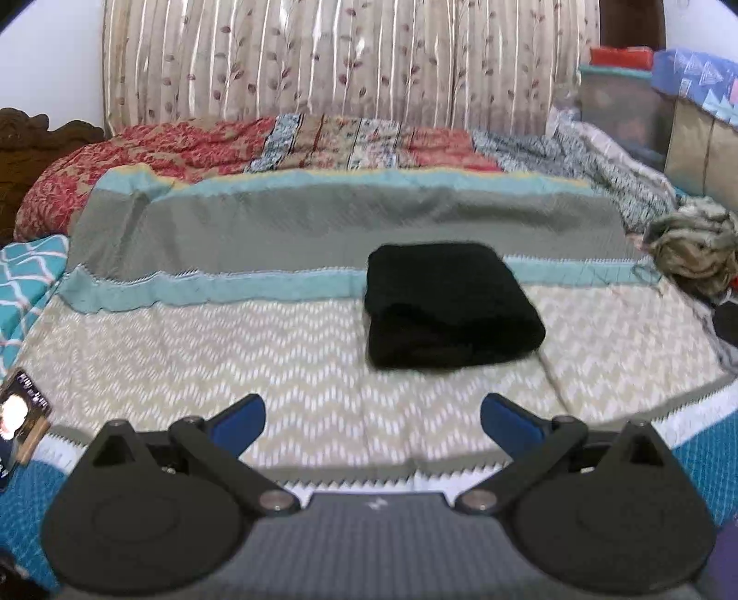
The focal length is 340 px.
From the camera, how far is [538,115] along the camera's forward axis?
1211mm

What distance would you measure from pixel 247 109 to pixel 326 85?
1.021 ft

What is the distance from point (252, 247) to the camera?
599 mm

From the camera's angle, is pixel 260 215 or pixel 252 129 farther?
pixel 252 129

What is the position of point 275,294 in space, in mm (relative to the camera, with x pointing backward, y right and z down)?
(-496, -152, -32)

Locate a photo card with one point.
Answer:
[23,416]

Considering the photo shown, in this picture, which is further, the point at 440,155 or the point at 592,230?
the point at 440,155

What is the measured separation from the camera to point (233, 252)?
0.584m

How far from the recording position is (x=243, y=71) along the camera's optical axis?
0.972m

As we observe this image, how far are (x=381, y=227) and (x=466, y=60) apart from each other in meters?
1.002

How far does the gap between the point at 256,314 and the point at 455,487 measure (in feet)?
1.101

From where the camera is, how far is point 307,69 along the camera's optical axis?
3.304 ft

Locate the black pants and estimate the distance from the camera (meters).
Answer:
(450, 307), 0.371 meters

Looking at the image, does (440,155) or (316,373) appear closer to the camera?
(316,373)

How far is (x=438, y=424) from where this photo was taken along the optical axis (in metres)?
0.313

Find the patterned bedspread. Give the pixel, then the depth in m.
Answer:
(208,342), 0.398 m

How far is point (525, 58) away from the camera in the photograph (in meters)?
1.050

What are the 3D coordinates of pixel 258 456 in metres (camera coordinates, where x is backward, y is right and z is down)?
(-0.275, -0.107, 0.124)

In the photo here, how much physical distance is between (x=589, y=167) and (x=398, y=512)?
3.894 ft

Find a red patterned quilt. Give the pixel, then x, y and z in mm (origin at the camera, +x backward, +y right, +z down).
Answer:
(152, 157), at (-726, -623, -440)

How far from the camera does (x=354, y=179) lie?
673 millimetres
